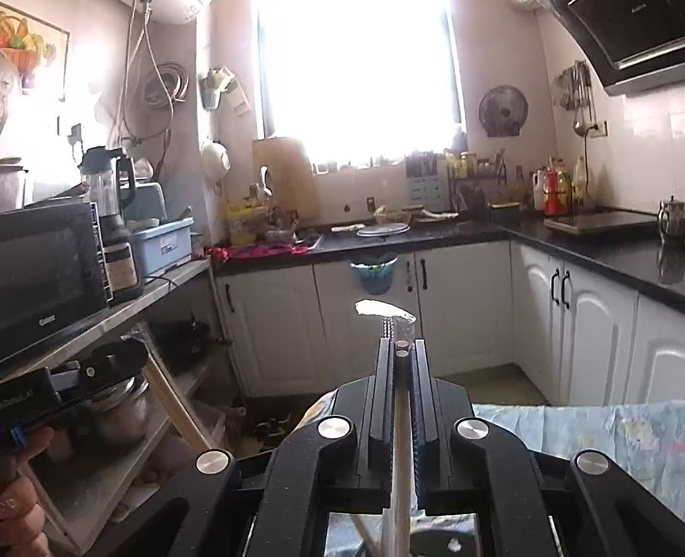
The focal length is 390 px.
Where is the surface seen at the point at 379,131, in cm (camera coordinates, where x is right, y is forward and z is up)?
(18.7, 200.3, 80.0)

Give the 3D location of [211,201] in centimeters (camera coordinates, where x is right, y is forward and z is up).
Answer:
(-66.9, 185.5, 37.5)

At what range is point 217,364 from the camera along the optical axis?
1.60 meters

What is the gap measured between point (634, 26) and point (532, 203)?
1.11m

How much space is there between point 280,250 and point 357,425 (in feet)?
5.02

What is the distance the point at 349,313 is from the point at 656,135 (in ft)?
4.78

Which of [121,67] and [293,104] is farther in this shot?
[293,104]

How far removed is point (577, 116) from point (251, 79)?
5.766 ft

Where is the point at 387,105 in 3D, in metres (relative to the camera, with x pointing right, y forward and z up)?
(0.224, 1.973, 0.948)

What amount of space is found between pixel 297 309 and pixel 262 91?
1264 millimetres

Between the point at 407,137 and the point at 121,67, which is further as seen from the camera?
the point at 407,137

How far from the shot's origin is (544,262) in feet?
4.01

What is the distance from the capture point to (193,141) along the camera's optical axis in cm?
170.7

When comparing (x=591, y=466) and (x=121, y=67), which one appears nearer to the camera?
(x=591, y=466)

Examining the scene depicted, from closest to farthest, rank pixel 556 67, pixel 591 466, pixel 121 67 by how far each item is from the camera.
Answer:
1. pixel 591 466
2. pixel 121 67
3. pixel 556 67

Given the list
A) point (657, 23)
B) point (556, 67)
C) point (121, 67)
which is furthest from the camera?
point (556, 67)

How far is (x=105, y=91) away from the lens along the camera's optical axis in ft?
4.21

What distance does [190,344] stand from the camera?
1.40m

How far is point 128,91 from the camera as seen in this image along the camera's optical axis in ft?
4.69

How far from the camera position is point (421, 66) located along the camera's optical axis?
6.279ft

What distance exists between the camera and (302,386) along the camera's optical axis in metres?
1.70

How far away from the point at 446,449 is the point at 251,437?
1668mm

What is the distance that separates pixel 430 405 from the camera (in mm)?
88
